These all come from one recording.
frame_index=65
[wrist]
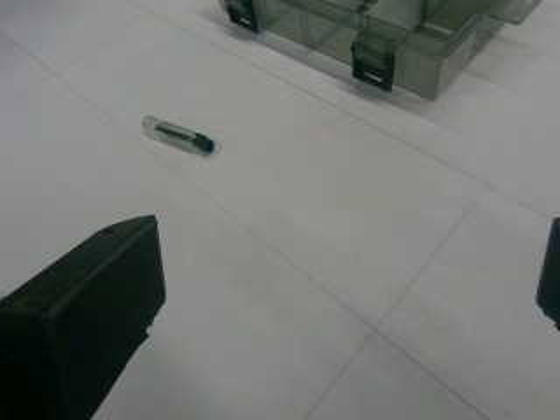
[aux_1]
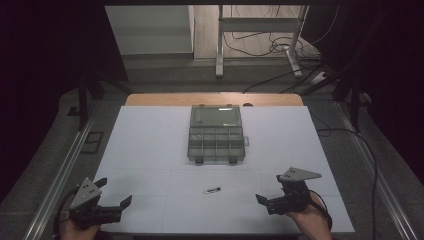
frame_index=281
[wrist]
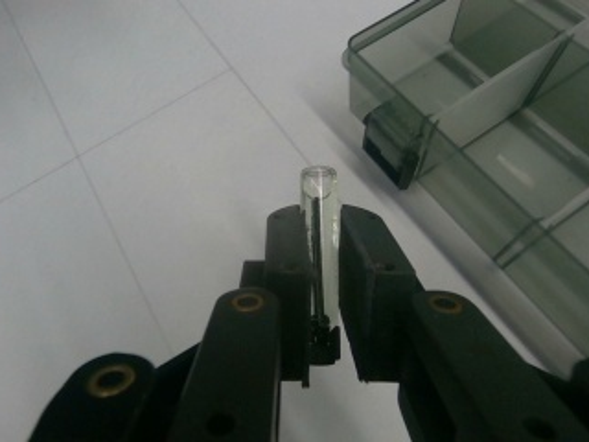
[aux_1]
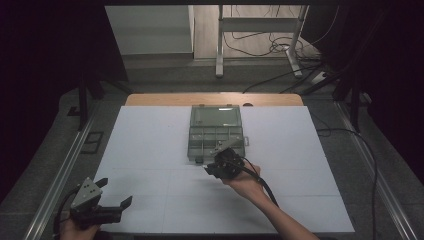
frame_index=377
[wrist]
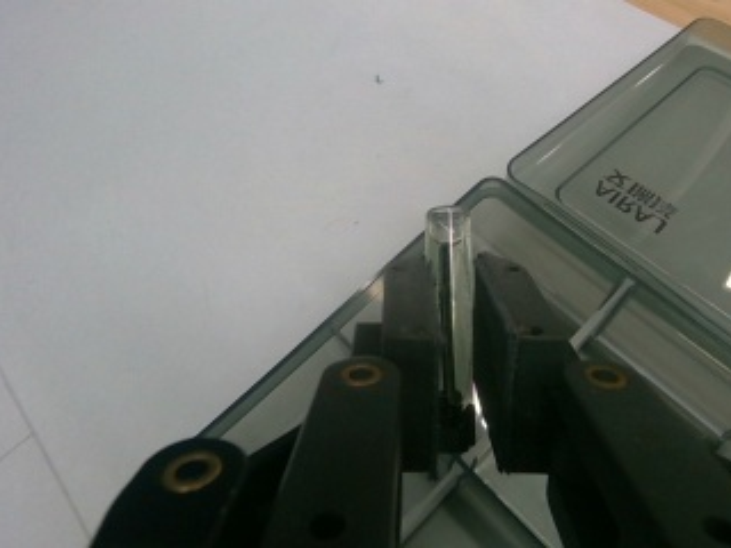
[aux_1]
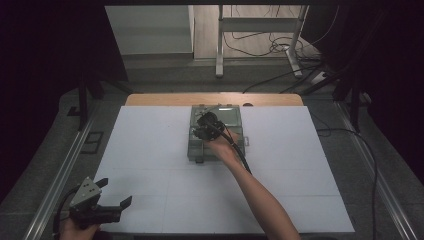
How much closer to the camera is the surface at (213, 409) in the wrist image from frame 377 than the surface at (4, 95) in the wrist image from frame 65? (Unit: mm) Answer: 136 mm
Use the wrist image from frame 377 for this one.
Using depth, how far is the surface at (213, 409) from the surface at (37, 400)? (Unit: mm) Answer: Roughly 64 mm
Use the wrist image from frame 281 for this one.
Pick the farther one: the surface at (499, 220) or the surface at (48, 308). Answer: The surface at (48, 308)
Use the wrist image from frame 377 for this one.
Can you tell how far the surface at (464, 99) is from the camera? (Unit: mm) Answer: Roughly 211 mm
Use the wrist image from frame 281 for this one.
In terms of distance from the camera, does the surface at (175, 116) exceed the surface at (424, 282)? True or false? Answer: True
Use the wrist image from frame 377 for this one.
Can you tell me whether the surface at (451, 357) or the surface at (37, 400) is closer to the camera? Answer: The surface at (451, 357)
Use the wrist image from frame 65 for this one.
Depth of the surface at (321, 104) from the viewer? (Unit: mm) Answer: Roughly 236 mm
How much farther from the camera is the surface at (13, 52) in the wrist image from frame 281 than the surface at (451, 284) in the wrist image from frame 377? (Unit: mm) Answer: 147 mm
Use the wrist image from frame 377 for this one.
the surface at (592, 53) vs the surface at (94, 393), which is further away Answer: The surface at (592, 53)
